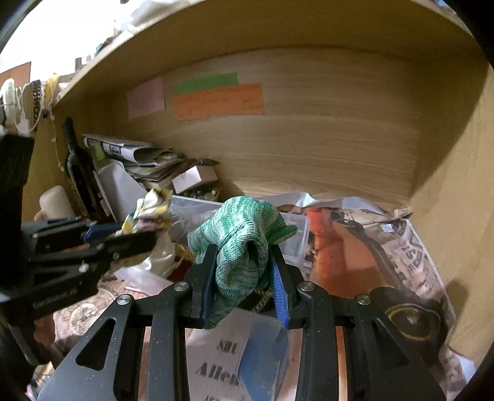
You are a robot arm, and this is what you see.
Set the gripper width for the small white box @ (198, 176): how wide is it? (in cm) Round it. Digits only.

4

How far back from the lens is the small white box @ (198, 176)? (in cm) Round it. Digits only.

36

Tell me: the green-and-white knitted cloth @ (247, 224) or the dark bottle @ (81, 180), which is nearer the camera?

green-and-white knitted cloth

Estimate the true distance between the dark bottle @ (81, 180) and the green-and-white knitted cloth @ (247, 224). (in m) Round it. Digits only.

0.40

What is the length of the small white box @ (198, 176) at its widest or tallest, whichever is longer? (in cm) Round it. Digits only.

9

